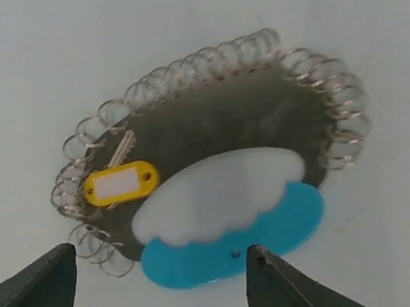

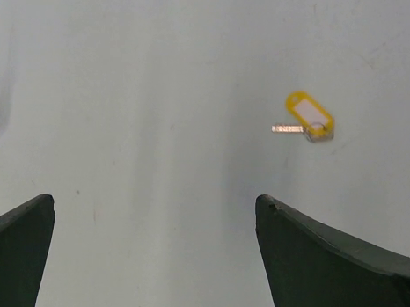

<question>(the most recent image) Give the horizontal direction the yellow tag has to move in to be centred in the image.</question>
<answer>left</answer>
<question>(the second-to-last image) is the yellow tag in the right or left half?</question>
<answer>left</answer>
